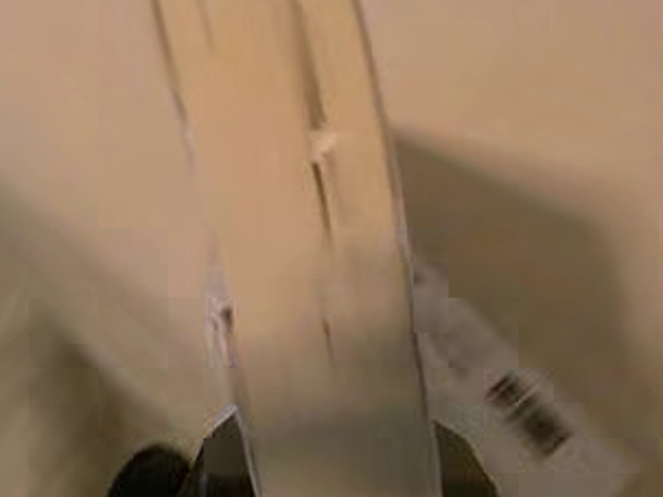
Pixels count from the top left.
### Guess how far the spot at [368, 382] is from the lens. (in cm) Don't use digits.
seven centimetres

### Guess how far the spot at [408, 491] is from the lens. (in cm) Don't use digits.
seven centimetres

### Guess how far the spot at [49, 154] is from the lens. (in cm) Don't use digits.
twenty-eight centimetres

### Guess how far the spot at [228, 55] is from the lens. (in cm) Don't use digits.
seven centimetres

